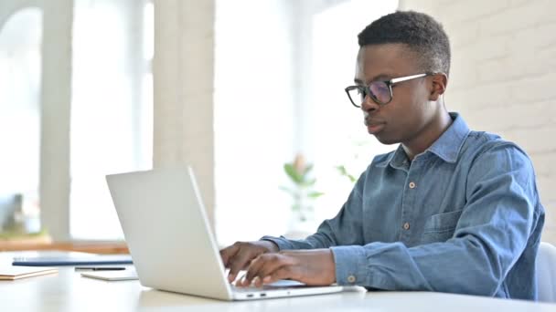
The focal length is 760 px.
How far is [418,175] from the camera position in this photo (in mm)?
1528

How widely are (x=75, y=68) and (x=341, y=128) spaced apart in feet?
8.21

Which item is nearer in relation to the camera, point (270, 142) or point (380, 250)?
point (380, 250)

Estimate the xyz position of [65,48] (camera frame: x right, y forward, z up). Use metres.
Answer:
(-1.54, 5.51, 0.78)

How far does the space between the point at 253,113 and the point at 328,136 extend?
0.45m

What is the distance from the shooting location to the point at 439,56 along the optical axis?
5.30 ft

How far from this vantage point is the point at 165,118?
4.37m

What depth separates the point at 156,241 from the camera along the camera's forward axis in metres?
1.16

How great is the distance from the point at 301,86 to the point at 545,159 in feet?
6.57

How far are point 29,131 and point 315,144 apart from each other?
2.97 m

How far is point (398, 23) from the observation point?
1590 mm

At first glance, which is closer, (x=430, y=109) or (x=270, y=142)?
(x=430, y=109)

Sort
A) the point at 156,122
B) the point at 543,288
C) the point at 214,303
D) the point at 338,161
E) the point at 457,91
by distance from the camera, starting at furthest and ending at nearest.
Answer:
1. the point at 156,122
2. the point at 338,161
3. the point at 457,91
4. the point at 543,288
5. the point at 214,303

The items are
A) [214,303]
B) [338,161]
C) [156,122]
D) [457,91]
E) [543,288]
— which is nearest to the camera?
[214,303]

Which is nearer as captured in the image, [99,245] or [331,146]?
[331,146]

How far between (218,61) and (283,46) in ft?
1.20

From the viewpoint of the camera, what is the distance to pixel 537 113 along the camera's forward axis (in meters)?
2.20

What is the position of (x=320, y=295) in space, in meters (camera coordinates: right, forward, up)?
(0.06, 1.08, -0.20)

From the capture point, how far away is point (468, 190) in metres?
1.39

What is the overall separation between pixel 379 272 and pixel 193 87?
10.1 feet

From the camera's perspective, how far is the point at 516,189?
126 centimetres

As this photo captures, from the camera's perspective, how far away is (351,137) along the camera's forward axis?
3.61 m

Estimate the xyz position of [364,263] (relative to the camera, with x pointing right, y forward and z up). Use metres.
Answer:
(0.13, 1.14, -0.16)
